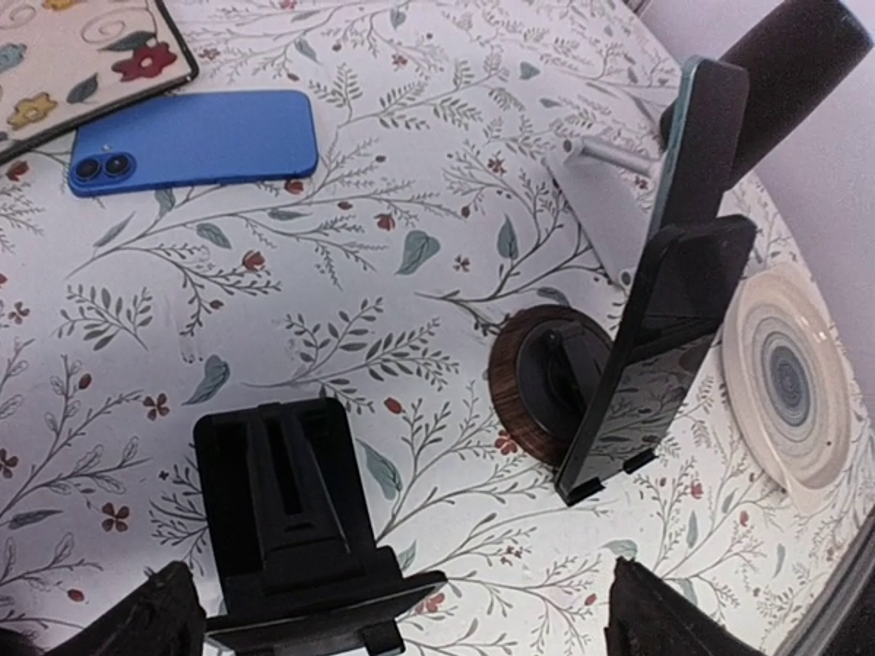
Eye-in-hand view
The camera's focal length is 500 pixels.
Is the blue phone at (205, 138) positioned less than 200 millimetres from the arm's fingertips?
No

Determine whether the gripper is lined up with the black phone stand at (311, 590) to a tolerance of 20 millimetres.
No

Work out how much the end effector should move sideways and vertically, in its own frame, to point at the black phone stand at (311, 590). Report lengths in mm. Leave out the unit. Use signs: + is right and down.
-24, 22

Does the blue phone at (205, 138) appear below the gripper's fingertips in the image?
No

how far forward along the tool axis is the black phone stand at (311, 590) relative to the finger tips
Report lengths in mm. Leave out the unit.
16

